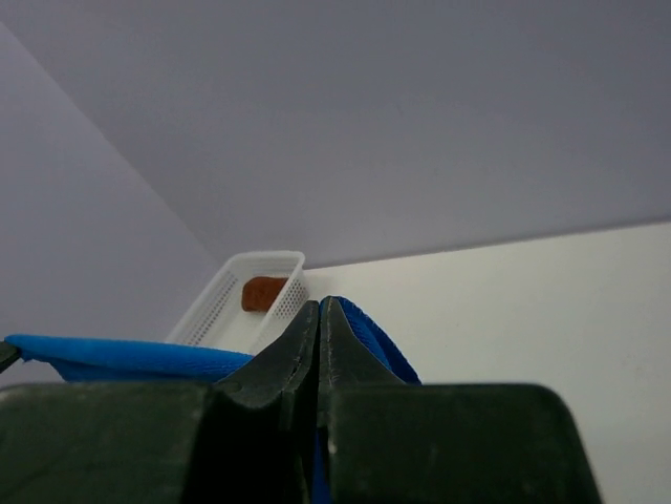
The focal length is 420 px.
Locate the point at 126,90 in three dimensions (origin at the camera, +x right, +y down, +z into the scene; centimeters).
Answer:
(-43.7, -34.0, 85.0)

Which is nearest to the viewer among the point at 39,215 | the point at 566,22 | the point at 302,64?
the point at 566,22

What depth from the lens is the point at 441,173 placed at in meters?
0.76

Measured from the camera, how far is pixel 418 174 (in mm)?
780

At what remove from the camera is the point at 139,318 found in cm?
98.1

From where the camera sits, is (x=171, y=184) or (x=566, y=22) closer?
(x=566, y=22)

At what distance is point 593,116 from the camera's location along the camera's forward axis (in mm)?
613

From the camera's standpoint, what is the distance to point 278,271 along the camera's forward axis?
3.364ft

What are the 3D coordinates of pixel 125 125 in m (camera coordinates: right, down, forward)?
(-0.474, -0.289, 0.918)

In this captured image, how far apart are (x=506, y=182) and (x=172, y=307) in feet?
2.76

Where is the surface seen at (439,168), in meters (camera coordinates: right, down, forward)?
(0.187, -0.158, 0.758)

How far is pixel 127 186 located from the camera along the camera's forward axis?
39.51 inches

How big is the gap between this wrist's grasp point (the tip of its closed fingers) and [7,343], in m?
0.36

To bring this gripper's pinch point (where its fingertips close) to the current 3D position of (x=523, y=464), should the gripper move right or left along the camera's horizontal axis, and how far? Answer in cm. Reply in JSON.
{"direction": "right", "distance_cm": 1.9}

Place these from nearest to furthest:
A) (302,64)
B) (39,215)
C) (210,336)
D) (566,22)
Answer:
(566,22), (302,64), (39,215), (210,336)

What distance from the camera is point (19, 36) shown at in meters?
0.83

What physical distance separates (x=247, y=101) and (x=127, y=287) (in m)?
0.52

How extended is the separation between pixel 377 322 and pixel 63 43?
832 mm

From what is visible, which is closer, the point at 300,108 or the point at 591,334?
the point at 591,334

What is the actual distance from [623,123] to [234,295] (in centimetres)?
88.8

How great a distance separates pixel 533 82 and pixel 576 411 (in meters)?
0.46

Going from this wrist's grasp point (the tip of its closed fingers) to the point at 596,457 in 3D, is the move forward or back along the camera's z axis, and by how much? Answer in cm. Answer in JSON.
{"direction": "forward", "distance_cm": 34.4}

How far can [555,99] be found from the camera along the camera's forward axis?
2.011 ft

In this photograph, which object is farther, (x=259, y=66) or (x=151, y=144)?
(x=151, y=144)

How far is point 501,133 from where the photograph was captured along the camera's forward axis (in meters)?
0.68

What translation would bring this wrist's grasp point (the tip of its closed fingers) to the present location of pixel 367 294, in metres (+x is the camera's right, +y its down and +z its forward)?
(0.069, 0.065, 0.734)
